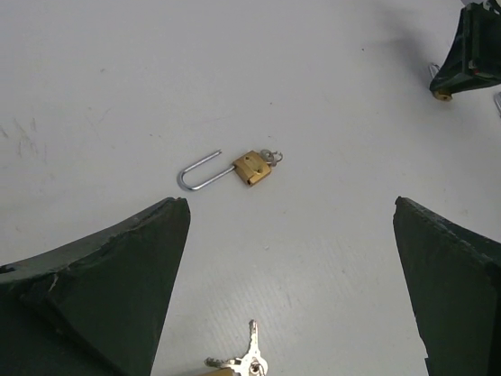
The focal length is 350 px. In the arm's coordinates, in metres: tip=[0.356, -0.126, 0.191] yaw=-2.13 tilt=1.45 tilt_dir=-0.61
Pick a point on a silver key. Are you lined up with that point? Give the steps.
Silver key: pixel (250, 364)
Where the gripper would land, going straight down: (204, 289)
Error right in the picture ≈ 0.043 m
Error up in the picture ≈ -0.052 m
Picture right, in the arm's axes = (cos(yaw), sin(yaw)) = (cos(-2.13), sin(-2.13)) = (-0.531, -0.848)
Picture up, in the arm's axes = (-sin(yaw), cos(yaw)) = (0.848, -0.531)
Move = error right × picture right + error up × picture up = 0.043 × (-0.531, -0.848) + (-0.052) × (0.848, -0.531) = (-0.067, -0.009) m
Target = tip + move = (0.356, -0.126) + (-0.067, -0.009) = (0.289, -0.135) m
Length of the move = √((-0.067)² + (-0.009)²) = 0.068 m
Lined up (within 0.02 m)? 0.068 ≥ 0.02, so no
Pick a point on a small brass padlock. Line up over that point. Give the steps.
Small brass padlock: pixel (253, 166)
Where the gripper would land, going straight down: (204, 289)
Error right in the picture ≈ 0.029 m
Error up in the picture ≈ 0.115 m
Picture right, in the arm's axes = (cos(yaw), sin(yaw)) = (cos(-2.13), sin(-2.13)) = (-0.531, -0.848)
Picture up, in the arm's axes = (-sin(yaw), cos(yaw)) = (0.848, -0.531)
Move = error right × picture right + error up × picture up = 0.029 × (-0.531, -0.848) + 0.115 × (0.848, -0.531) = (0.082, -0.086) m
Target = tip + move = (0.356, -0.126) + (0.082, -0.086) = (0.438, -0.212) m
Length of the move = √(0.082² + (-0.086)²) = 0.119 m
Lined up already (within 0.02 m)? 0.119 ≥ 0.02, so no
